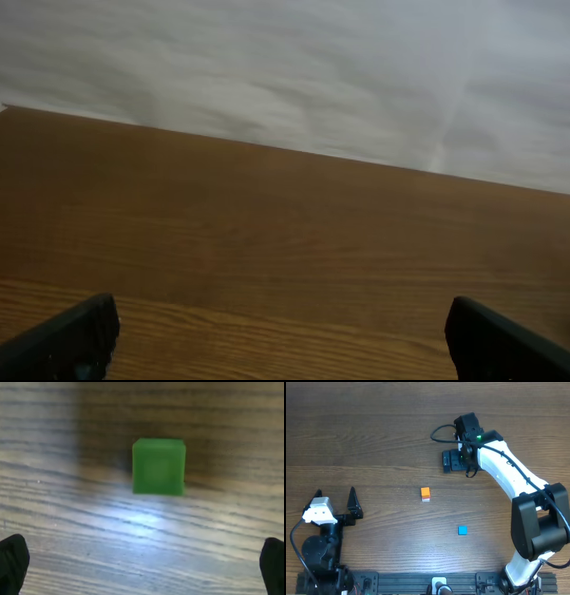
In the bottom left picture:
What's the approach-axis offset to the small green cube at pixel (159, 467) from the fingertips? 34 millimetres
